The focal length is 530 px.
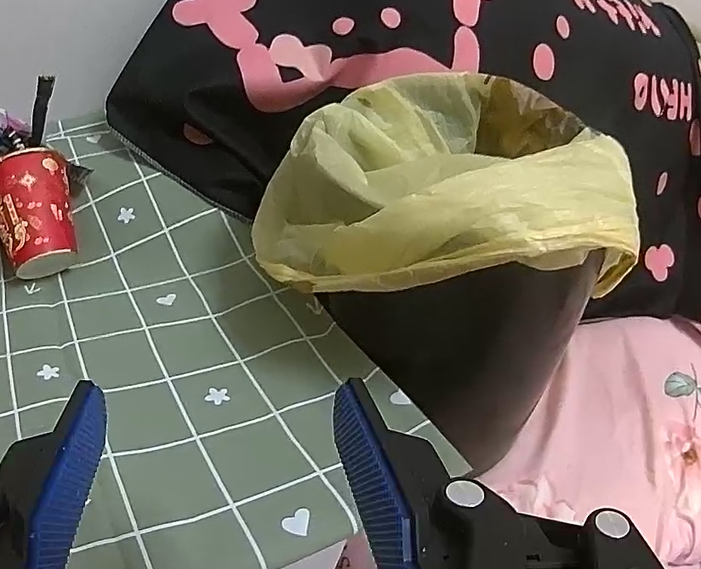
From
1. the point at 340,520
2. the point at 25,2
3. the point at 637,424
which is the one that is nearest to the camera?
the point at 340,520

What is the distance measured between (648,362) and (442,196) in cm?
52.9

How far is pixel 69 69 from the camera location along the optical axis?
16.51 inches

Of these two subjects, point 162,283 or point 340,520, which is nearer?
point 340,520

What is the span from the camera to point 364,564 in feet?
1.25

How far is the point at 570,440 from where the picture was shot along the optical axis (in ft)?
1.55

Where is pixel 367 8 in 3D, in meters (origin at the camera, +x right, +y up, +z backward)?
(0.026, 0.241, -0.421)

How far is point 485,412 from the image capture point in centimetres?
35.7

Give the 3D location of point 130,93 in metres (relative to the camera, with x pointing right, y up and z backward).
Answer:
(-0.177, 0.161, -0.389)

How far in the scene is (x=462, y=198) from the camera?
0.793 ft

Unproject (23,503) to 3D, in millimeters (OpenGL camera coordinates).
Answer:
(-50, -36, -67)

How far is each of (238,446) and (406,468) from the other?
197 mm

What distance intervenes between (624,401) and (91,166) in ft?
1.99

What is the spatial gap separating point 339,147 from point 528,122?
15.5 cm

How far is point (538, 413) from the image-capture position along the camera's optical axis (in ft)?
1.64

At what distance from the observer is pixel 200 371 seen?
31.0cm

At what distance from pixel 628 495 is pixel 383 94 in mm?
426

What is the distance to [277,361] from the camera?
32.8 centimetres

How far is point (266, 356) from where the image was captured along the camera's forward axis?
0.33 meters

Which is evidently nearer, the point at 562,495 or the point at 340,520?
the point at 340,520

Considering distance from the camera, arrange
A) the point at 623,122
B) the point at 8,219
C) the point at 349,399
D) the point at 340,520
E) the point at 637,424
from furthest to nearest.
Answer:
the point at 623,122, the point at 637,424, the point at 8,219, the point at 340,520, the point at 349,399

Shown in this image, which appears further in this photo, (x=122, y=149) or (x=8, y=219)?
(x=122, y=149)

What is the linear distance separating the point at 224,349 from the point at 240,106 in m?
0.21
